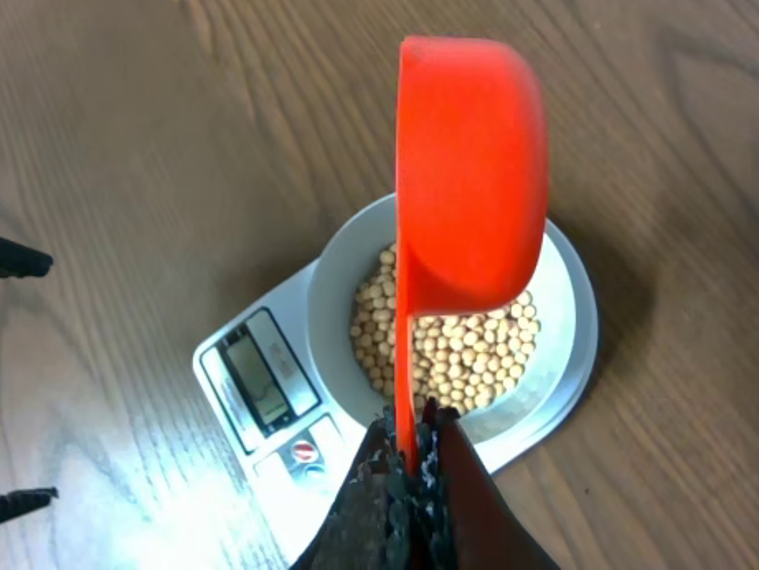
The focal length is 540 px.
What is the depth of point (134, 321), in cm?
35.2
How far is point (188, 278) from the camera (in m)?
0.352
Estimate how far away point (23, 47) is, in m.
0.429
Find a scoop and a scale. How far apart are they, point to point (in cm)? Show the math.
Scoop: pixel (472, 126), depth ≈ 9.4 cm
Scale: pixel (296, 437), depth ≈ 29.8 cm
Difference across the image ≈ 13.7 cm
Depth difference = 29.8 - 9.4 = 20.4 cm
Distance = √(difference across the image² + depth difference²) = √(13.7² + 20.4²) = 24.6 cm
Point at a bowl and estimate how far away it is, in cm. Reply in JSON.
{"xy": [347, 263], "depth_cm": 26.3}
